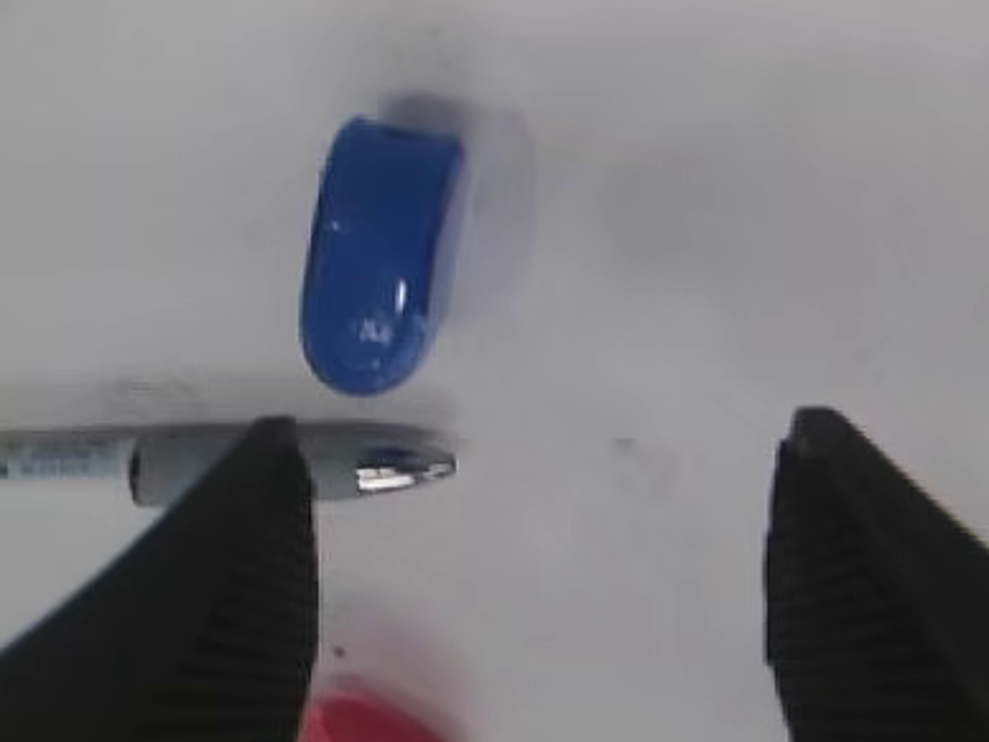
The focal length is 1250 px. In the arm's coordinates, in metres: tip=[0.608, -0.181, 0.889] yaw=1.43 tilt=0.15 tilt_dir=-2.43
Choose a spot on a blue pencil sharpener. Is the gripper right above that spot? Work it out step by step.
Blue pencil sharpener: pixel (383, 215)
Spot straight below the gripper: (587, 155)
Offset right in the picture ~ -0.028 m
Offset up in the picture ~ 0.000 m
Picture right, in the arm's axes = (cos(yaw), sin(yaw)) = (cos(1.43), sin(1.43)) = (0.140, 0.990)
Picture up, in the arm's axes = (-sin(yaw), cos(yaw)) = (-0.990, 0.140)
Move = offset right * picture right + offset up * picture up = -0.028 * (0.140, 0.990) + 0.000 * (-0.990, 0.140) = (-0.004, -0.028) m
Goal = tip + move = (0.608, -0.181) + (-0.004, -0.028) = (0.604, -0.209) m
Distance to move = sqrt((-0.004)**2 + (-0.028)**2) = 0.028 m
Lined up (within 0.02 m)? 0.028 >= 0.02, so no
